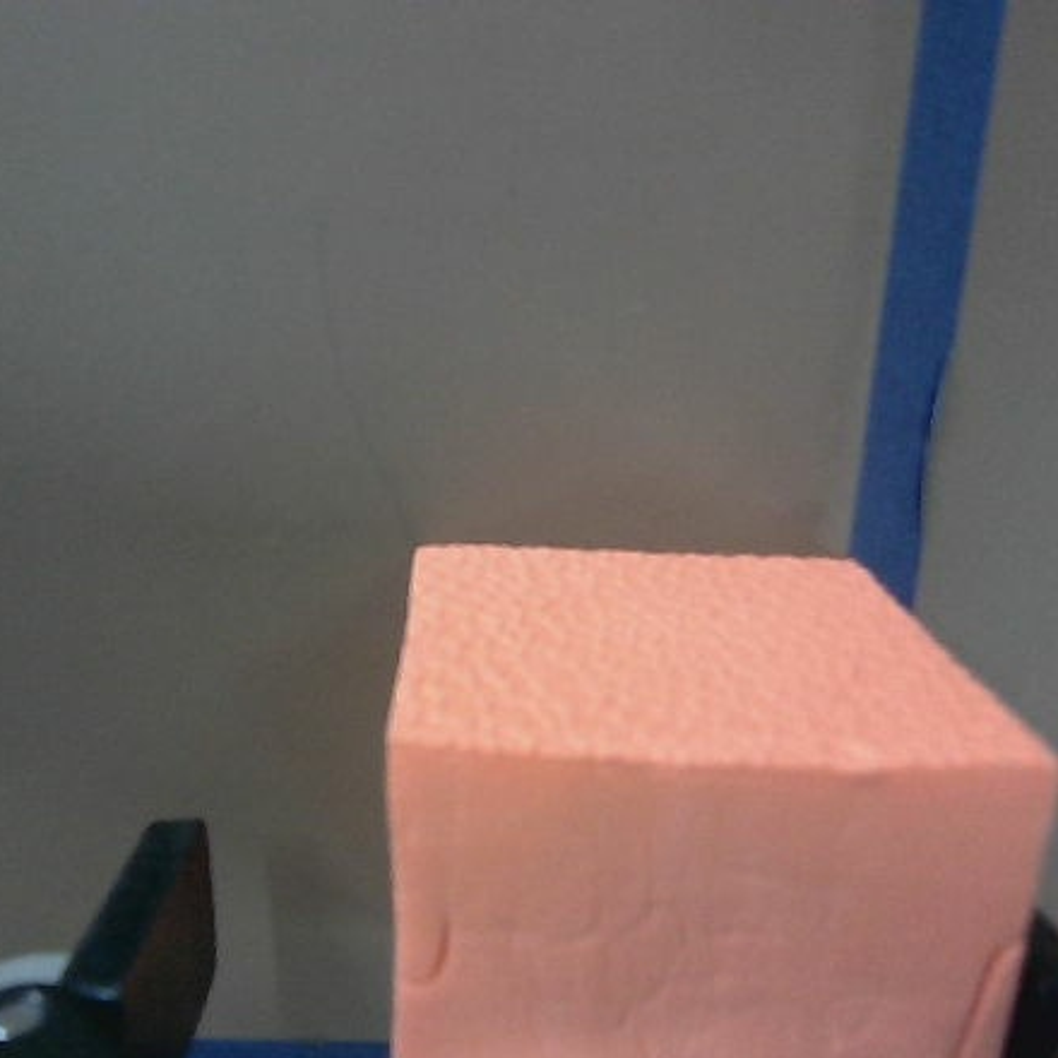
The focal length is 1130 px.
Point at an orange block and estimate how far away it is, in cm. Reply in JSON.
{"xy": [720, 830], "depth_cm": 9.9}
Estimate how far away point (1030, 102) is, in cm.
13.8
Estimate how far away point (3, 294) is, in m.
0.148
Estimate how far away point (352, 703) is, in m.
0.166
